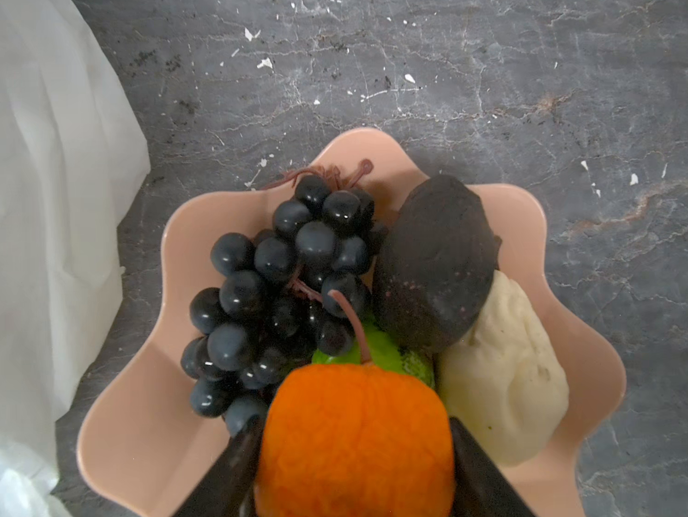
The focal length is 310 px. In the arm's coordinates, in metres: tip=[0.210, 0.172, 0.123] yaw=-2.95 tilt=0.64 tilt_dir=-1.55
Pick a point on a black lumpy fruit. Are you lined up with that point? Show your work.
Black lumpy fruit: pixel (436, 261)
Going straight down, the gripper lands at: (354, 430)
Error right in the image ≈ 0.033 m
Error up in the image ≈ 0.051 m
Image right, in the arm's axes = (cos(yaw), sin(yaw)) = (cos(-2.95), sin(-2.95)) = (-0.982, -0.190)
Image up, in the arm's axes = (-sin(yaw), cos(yaw)) = (0.190, -0.982)
Move = error right × image right + error up × image up = 0.033 × (-0.982, -0.190) + 0.051 × (0.190, -0.982) = (-0.023, -0.056) m
Target = tip + move = (0.210, 0.172) + (-0.023, -0.056) = (0.187, 0.116) m
Length of the move = √((-0.023)² + (-0.056)²) = 0.061 m
Lined up (within 0.02 m)? 0.061 ≥ 0.02, so no
